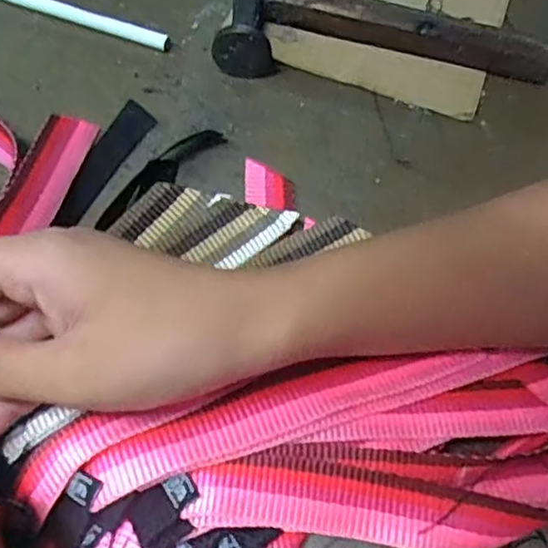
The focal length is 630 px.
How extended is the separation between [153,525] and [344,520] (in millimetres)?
70

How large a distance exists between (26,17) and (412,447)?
324 millimetres

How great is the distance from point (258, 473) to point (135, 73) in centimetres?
23.5

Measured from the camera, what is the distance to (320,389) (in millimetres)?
259

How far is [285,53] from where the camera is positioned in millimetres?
364

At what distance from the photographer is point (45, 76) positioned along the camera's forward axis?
0.356m

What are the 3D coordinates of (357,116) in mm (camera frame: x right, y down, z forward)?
(48, -89, 350)

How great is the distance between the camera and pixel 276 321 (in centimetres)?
21.5

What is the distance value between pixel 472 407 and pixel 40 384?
0.172m

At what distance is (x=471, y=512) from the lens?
0.793 feet

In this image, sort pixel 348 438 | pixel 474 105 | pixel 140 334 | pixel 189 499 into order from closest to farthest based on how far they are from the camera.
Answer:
pixel 140 334 < pixel 189 499 < pixel 348 438 < pixel 474 105

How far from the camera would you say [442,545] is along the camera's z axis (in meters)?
0.239

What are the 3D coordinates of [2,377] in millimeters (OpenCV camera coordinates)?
(-85, 32, 201)

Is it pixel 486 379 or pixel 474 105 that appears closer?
pixel 486 379

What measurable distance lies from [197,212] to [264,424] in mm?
107

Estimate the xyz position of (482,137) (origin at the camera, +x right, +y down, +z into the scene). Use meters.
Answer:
(0.118, -0.077, 0.348)

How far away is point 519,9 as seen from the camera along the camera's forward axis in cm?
39.6

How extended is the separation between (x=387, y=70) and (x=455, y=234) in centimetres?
15.3

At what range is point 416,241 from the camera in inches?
9.66

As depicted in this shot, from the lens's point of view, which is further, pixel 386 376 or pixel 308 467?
pixel 386 376

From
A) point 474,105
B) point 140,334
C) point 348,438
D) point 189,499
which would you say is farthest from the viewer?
point 474,105

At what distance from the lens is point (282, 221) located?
1.003ft

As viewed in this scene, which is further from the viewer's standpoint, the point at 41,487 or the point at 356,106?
the point at 356,106
